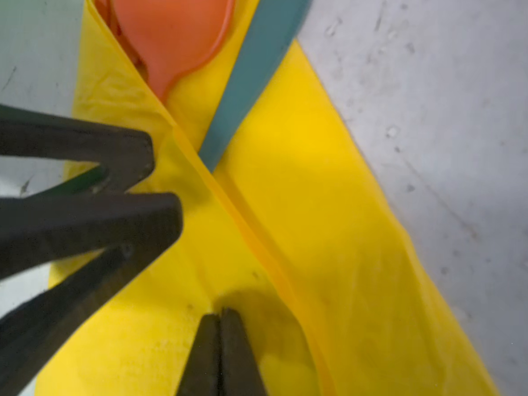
Lateral shift needed to align the end effector with the paper napkin at (305, 221)? Reply in plain English. Answer: Measured left/right from the fingertips, the paper napkin at (305, 221) sits 2.5 centimeters to the right.
Depth estimate for the paper napkin at (305, 221), please. Reply in plain English. Answer: The depth of the paper napkin at (305, 221) is 8.5 centimeters.
Up or down, going by the wrist camera, to point the end effector at the paper napkin at (305, 221)? Reply in plain English. Answer: For the fingers to point right at the paper napkin at (305, 221), the wrist-cam view says move up.
